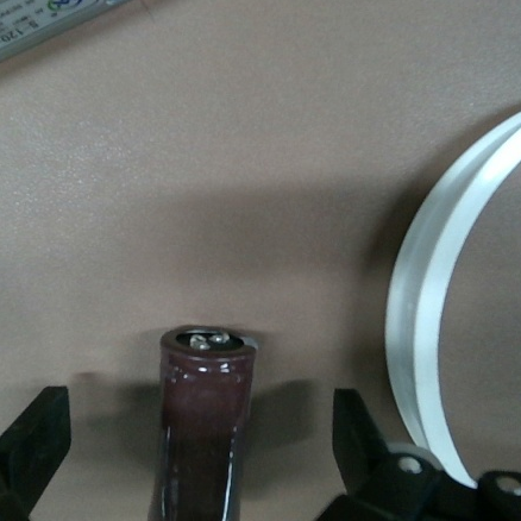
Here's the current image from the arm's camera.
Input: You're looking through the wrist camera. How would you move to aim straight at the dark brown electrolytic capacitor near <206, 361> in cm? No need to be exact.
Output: 0 centimeters to the right / 3 centimeters up
